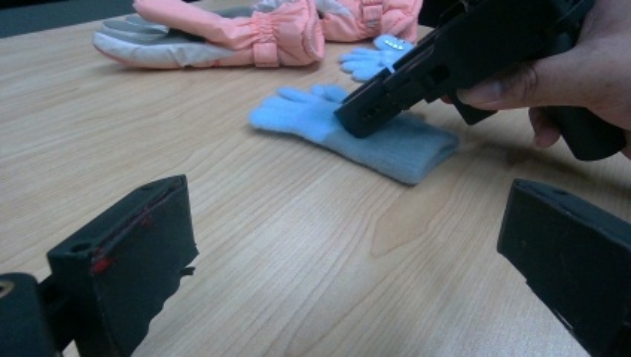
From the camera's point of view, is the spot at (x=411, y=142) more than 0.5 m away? no
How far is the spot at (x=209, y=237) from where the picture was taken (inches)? The spot at (x=209, y=237) sits about 6.2 in away.
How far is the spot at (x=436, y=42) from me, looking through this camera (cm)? I'd estimate 15.8 cm.
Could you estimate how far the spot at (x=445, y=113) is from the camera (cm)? It's about 25.8 cm away.
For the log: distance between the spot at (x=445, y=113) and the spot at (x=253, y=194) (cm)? Roughly 17.0 cm in a straight line.
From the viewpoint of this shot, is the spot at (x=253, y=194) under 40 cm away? yes
